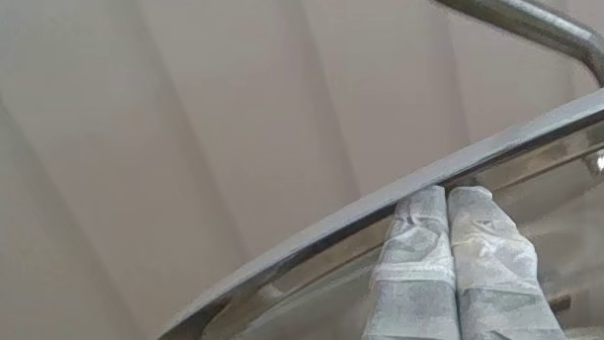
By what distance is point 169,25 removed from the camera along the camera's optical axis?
310mm

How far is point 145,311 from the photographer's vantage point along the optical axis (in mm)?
375

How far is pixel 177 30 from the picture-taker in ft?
1.024

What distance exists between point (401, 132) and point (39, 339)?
230mm

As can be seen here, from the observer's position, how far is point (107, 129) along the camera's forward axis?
12.80 inches

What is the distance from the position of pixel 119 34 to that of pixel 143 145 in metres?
0.054

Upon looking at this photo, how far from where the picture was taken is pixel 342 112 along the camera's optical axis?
34.7cm

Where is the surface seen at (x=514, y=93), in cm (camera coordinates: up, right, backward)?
(4.4, 12.2, -36.4)

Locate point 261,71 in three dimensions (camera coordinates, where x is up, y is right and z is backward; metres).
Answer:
(0.047, -0.018, -0.328)

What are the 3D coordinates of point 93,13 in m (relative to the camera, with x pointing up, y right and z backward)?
(0.066, -0.088, -0.302)

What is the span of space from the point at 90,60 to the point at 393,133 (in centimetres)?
15.5

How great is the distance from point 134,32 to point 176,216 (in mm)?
96

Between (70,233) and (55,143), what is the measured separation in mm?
49

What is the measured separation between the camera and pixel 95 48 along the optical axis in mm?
309

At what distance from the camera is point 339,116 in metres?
0.348

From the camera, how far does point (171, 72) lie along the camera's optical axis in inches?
12.58

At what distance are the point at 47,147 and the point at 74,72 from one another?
3.9cm

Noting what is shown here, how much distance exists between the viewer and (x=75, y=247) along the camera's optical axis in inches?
13.67
